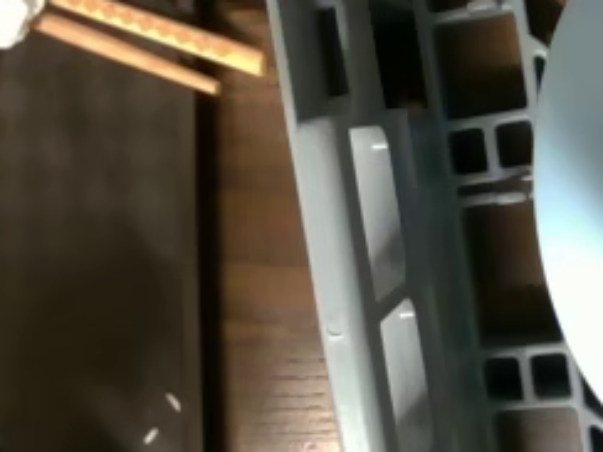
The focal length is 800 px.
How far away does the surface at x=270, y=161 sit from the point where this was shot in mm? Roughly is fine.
265
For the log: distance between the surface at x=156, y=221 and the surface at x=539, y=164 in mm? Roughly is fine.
173
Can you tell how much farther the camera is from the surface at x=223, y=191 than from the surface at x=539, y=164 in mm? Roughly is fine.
140
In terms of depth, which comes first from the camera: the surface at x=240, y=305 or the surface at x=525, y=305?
surface at x=525, y=305
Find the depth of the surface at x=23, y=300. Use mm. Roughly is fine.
304
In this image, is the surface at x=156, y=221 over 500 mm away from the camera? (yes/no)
No
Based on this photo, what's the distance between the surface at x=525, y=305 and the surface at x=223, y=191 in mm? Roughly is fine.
106
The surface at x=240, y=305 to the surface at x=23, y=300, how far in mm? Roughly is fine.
86
